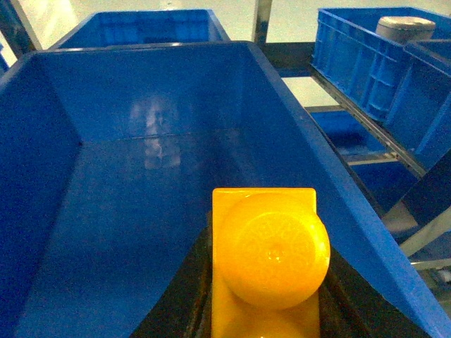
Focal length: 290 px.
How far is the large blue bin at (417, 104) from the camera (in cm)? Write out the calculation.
Real span ≈ 20.2 cm
Edge pixels: (417, 42), (417, 158)
Span in the image = 158 - 42 = 116 px
Distance from the camera = focal length × real span / span in the image = 290 × 20.2 / 116 = 50.5 cm
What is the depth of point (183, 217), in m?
0.416
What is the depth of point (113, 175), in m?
0.479
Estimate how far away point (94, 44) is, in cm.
73.6
